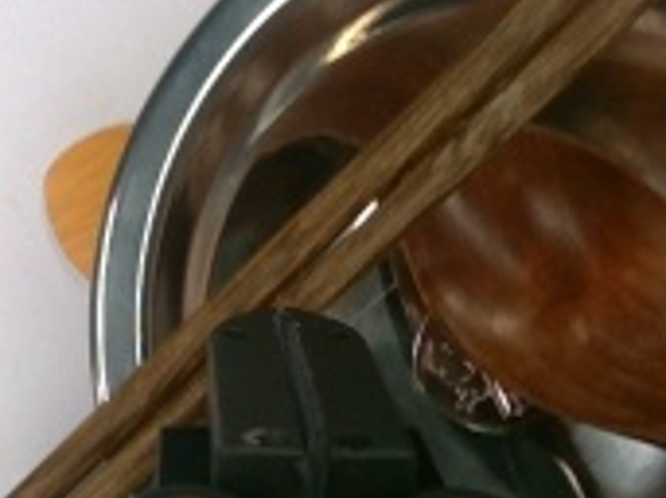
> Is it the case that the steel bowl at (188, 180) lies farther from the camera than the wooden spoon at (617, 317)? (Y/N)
N
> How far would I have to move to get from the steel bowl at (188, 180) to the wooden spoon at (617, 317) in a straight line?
~73 millimeters
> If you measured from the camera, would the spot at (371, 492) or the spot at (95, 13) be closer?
The spot at (371, 492)
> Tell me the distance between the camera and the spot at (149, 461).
~85 millimeters
